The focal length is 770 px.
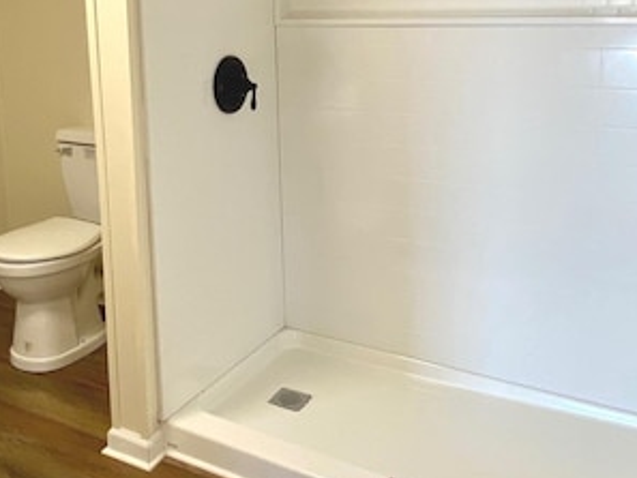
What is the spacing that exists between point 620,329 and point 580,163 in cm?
50

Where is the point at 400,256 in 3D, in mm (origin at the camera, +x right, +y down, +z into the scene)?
(265, 50, 2659)

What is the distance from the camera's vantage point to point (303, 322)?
2.91 m

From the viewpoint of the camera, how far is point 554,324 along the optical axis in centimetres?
249

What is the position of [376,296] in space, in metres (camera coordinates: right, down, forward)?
(0.19, 0.19, 2.75)

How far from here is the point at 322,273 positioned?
2.81 m

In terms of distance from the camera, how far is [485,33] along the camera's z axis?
7.57 ft

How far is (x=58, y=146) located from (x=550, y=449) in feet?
6.71

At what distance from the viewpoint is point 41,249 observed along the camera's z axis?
8.76ft

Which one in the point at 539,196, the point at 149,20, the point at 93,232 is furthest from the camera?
the point at 93,232

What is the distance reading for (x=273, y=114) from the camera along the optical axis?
2.67m

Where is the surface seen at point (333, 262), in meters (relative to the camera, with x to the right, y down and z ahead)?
(0.05, 0.08, 2.78)

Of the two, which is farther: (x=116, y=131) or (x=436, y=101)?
(x=436, y=101)

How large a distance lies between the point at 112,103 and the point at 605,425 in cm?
172

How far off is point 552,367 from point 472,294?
1.03 feet

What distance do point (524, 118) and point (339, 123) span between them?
0.60 m

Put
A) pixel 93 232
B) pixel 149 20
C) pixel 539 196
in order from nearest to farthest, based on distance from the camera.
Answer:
pixel 149 20, pixel 539 196, pixel 93 232

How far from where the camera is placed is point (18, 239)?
2.74 m

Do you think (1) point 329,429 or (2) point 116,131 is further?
(1) point 329,429

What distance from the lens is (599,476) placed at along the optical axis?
228cm

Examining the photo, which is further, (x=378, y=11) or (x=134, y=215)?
(x=378, y=11)

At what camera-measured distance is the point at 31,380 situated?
2.72m

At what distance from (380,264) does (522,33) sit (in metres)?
0.90
